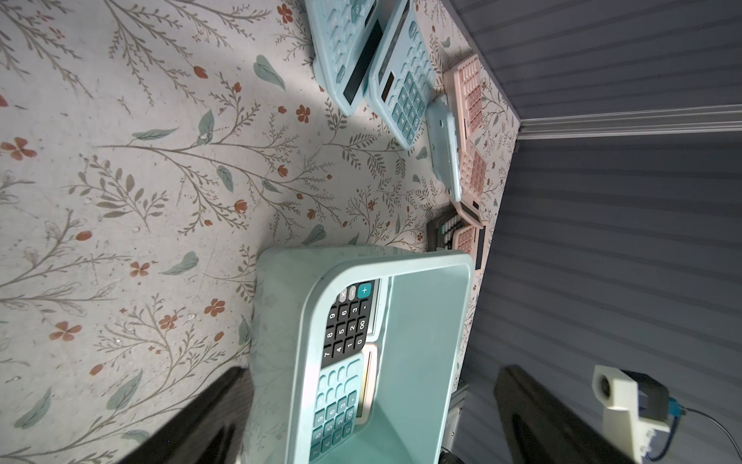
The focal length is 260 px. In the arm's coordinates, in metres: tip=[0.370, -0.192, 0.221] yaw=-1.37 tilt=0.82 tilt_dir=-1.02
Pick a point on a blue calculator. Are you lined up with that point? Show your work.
Blue calculator: pixel (400, 73)
Where the gripper would land, going straight down: (210, 255)
Gap right in the image ≈ 0.216 m
Gap up in the image ≈ 0.179 m
Image right, in the arm's axes = (cos(yaw), sin(yaw)) = (cos(-1.37), sin(-1.37)) = (0.199, -0.980)
Image up, in the arm's axes = (-sin(yaw), cos(yaw)) = (0.980, 0.199)
Move = gap right · image right + gap up · image up = 0.216 · (0.199, -0.980) + 0.179 · (0.980, 0.199) = (0.218, -0.176) m
Target = tip + move = (0.370, -0.192) + (0.218, -0.176) = (0.588, -0.368) m
Distance to move = √(0.218² + (-0.176)²) = 0.280 m
Lined up (within 0.02 m)? 0.280 ≥ 0.02, so no
